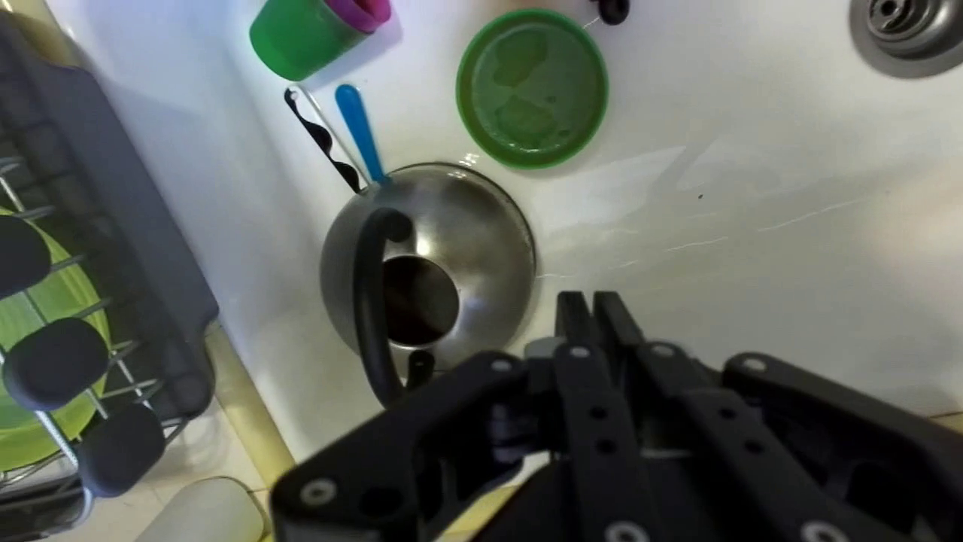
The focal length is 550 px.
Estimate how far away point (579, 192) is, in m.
0.502
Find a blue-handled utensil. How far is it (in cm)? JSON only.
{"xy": [346, 95], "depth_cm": 49.9}
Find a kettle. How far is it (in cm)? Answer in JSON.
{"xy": [429, 243], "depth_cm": 41.0}
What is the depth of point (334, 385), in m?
0.516
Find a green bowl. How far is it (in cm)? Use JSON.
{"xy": [533, 80], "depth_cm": 44.8}
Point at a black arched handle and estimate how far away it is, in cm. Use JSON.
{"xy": [386, 226], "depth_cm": 36.1}
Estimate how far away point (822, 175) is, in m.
0.466
